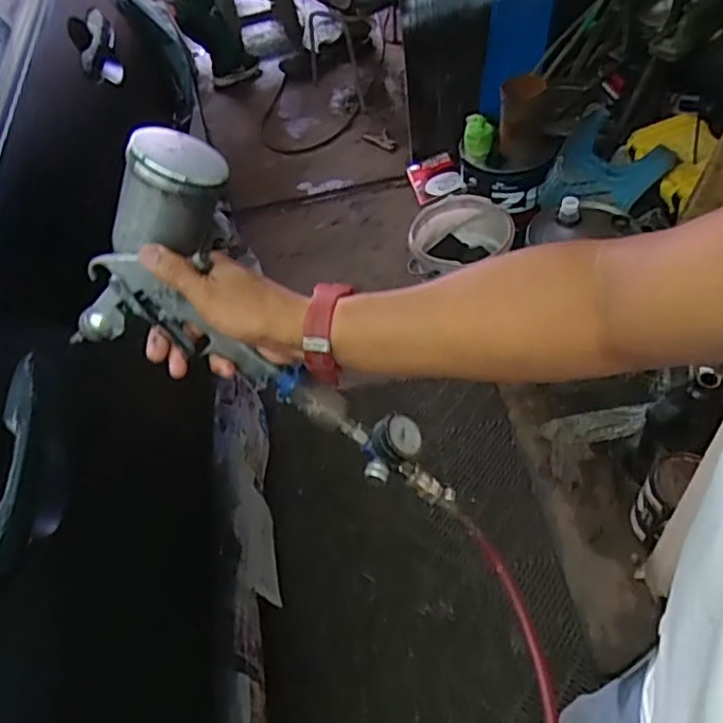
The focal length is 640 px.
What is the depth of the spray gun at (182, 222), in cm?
55.4
